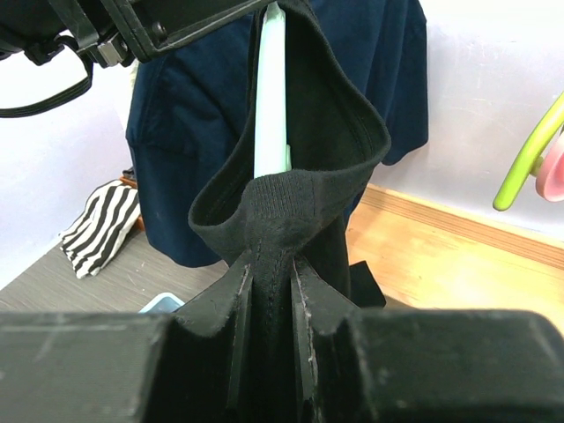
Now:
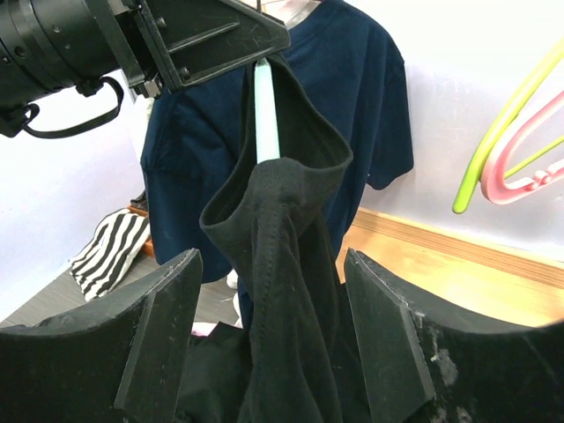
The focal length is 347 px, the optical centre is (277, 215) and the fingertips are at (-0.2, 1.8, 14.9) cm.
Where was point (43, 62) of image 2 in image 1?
out of view
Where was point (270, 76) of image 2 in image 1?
[283, 33]
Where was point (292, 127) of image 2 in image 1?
[310, 104]
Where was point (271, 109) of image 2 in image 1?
[280, 88]
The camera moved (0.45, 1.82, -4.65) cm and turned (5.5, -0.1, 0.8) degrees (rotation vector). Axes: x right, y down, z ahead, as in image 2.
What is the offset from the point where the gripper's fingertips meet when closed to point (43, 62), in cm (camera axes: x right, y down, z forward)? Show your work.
Match in image 1: out of view, so can't triangulate
Estimated depth ~ 20.0 cm
Right of the camera ~ -13.7 cm
Down from the camera ~ -9.0 cm
From the fingertips = (right, down, depth) - fingertips = (-13.7, -9.0, 20.0) - (-0.2, 1.8, 14.9) = (-13.5, -10.8, 5.1) cm
Is that point where the fingertips would close? no
